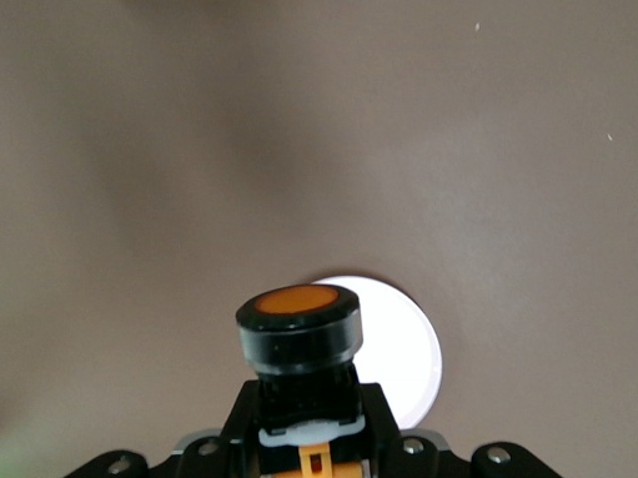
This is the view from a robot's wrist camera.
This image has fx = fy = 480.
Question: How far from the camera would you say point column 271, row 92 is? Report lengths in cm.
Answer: Approximately 48.7 cm

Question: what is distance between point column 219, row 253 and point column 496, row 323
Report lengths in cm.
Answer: Approximately 29.8 cm

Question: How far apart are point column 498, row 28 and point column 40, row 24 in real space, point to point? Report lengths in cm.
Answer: Approximately 46.4 cm

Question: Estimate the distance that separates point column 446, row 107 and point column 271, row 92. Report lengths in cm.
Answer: Approximately 17.5 cm

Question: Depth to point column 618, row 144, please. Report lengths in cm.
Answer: Approximately 45.1 cm

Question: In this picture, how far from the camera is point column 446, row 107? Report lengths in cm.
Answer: Approximately 46.7 cm

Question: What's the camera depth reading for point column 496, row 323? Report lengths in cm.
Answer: Approximately 49.1 cm

